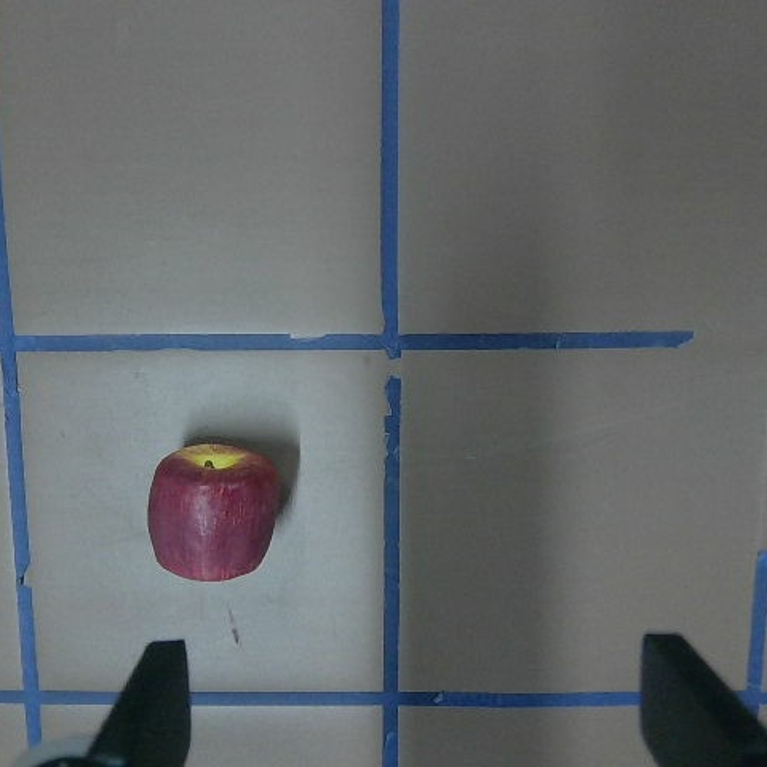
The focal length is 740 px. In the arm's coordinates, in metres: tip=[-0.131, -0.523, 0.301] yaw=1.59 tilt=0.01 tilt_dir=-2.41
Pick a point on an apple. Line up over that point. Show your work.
Apple: pixel (214, 494)
Going straight down, the gripper lands at: (379, 425)
Error right in the image ≈ -0.092 m
Error up in the image ≈ -0.026 m
Image right, in the arm's axes = (cos(yaw), sin(yaw)) = (cos(1.59), sin(1.59)) = (-0.019, 1.000)
Image up, in the arm's axes = (-sin(yaw), cos(yaw)) = (-1.000, -0.019)
Move = error right × image right + error up × image up = -0.092 × (-0.019, 1.000) + (-0.026) × (-1.000, -0.019) = (0.028, -0.092) m
Goal = tip + move = (-0.131, -0.523) + (0.028, -0.092) = (-0.103, -0.615) m
Distance to move = √(0.028² + (-0.092)²) = 0.096 m
Lined up before the move (within 0.02 m)? 0.096 ≥ 0.02, so no
